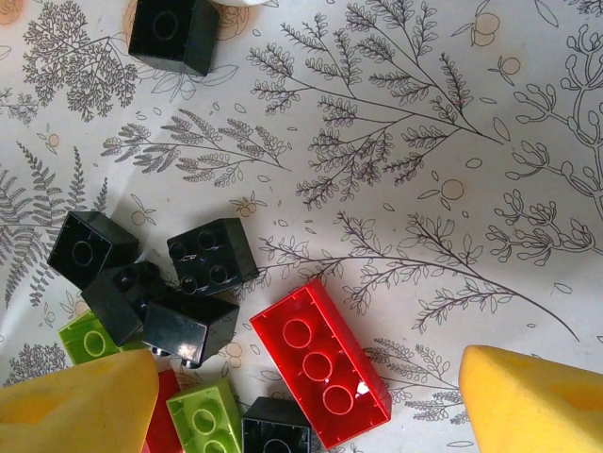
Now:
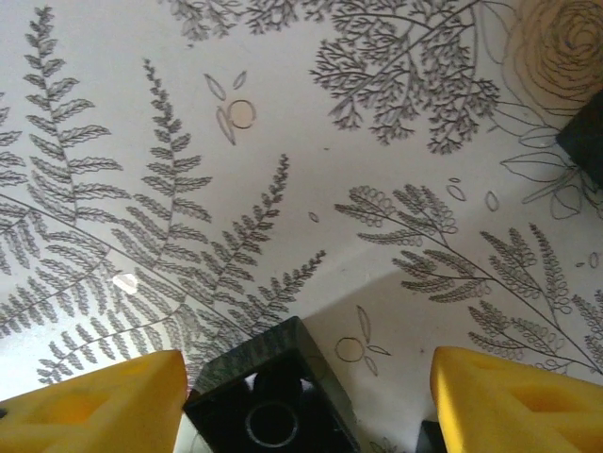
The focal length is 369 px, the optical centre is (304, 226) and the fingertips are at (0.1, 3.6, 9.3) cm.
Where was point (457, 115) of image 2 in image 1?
[125, 86]
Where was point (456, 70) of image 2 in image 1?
[115, 69]
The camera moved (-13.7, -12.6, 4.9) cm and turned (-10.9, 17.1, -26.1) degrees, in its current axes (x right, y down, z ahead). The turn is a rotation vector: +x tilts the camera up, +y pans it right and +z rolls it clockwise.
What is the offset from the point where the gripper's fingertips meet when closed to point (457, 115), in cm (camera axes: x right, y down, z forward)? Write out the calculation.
Match in image 1: (125, 86)
Lens distortion: small
Corrected for the turn = (125, 86) rotated by (10.9, -17.1, 26.1) degrees = (64, -162)
Shift in x = 64 − 457 = -393 px
Pixels from centre = 64 − 304 = -240 px
Depth = (focal length × move right − pixels from centre × move ahead) / shift = (369 × (-13.7) − (-240) × 4.9) / (-393) = (-5055.3 − (-1176)) / (-393) = -3879.3 / (-393) = 9.9 cm
Right of the camera = (x − centre x) × depth / focal length = (457 − 304) × 9.9 / 369 = 4.1 cm
Down from the camera = (y − centre y) × depth / focal length = (115 − 226) × 9.9 / 369 = -3.0 cm
From the fingertips = (right, down, depth) − fingertips = (4.1, -3.0, 9.9) − (0.1, 3.6, 9.3) = (4.0, -6.6, 0.6) cm
Would closing now pinch that exact spot? no
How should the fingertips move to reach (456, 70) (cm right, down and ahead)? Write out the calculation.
Match in image 1: (115, 69)
Lens distortion: small
Corrected for the turn = (115, 69) rotated by (10.9, -17.1, 26.1) degrees = (58, -195)
Shift in x = 58 − 456 = -398 px
Pixels from centre = 58 − 304 = -246 px
Depth = (focal length × move right − pixels from centre × move ahead) / shift = (369 × (-13.7) − (-246) × 4.9) / (-398) = (-5055.3 − (-1205.4)) / (-398) = -3849.9 / (-398) = 9.7 cm
Right of the camera = (x − centre x) × depth / focal length = (456 − 304) × 9.7 / 369 = 4.0 cm
Down from the camera = (y − centre y) × depth / focal length = (70 − 226) × 9.7 / 369 = -4.1 cm
From the fingertips = (right, down, depth) − fingertips = (4.0, -4.1, 9.7) − (0.1, 3.6, 9.3) = (3.9, -7.7, 0.4) cm
Would closing now pinch that exact spot? no
